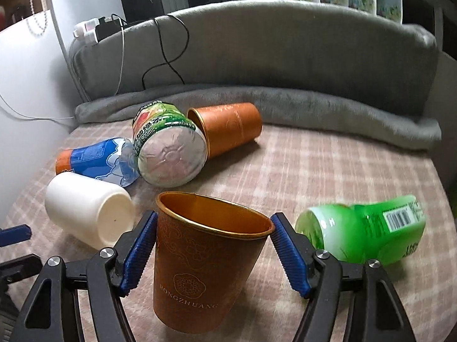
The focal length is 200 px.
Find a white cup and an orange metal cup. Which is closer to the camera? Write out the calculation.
White cup: at (94, 210), depth ≈ 13.8 cm
Orange metal cup: at (227, 126), depth ≈ 21.8 cm
Compare the depths: 13.8 < 21.8
Closer: white cup
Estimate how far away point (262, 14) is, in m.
0.21
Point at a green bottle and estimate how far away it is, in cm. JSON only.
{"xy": [349, 227], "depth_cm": 9.4}
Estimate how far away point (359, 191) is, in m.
0.17
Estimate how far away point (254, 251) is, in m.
0.08
